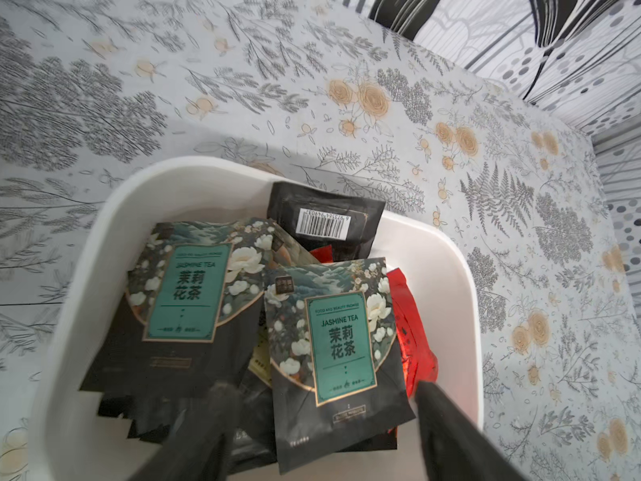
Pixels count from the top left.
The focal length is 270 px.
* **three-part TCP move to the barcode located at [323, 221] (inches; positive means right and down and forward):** (0.1, -0.9, 3.8)
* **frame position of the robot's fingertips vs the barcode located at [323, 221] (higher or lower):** lower
